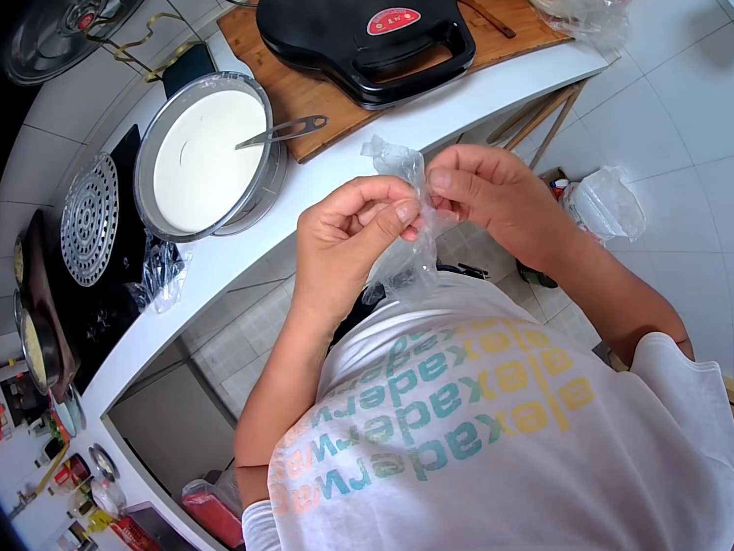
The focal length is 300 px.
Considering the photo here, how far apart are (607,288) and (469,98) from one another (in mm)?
463

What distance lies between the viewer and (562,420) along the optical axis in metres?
0.132

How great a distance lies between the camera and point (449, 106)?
48.5 centimetres

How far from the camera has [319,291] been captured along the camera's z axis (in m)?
0.189

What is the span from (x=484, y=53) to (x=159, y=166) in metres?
0.646

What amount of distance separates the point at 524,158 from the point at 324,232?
4.534ft

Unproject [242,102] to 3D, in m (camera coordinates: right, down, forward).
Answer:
(-0.227, -0.297, 0.435)

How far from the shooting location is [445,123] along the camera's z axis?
48.9cm

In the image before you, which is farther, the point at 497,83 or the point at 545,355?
the point at 497,83

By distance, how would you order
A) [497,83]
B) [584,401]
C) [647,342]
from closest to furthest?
1. [584,401]
2. [647,342]
3. [497,83]

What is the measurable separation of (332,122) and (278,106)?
0.116 m

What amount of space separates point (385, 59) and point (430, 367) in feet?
1.338

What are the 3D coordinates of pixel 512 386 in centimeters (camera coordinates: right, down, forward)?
(8.6, 6.7, 15.9)

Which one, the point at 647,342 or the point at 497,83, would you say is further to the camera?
the point at 497,83

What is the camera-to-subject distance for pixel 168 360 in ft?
3.579

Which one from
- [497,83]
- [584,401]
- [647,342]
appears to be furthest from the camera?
[497,83]

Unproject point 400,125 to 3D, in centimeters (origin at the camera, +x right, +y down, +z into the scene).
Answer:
(5.4, -26.9, 49.8)

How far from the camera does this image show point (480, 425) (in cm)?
14.4

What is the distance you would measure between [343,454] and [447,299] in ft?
0.614

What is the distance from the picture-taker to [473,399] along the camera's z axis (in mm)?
160

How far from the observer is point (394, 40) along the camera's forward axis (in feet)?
1.099

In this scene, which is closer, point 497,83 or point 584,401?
point 584,401

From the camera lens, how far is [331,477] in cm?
16.2
